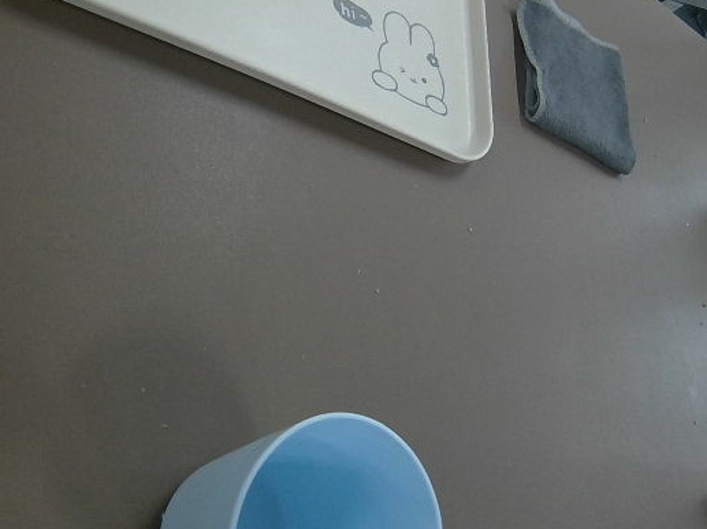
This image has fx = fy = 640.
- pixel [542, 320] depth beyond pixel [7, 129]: 15.8cm
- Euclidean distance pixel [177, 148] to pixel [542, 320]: 24.6cm
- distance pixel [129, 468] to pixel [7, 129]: 13.6cm
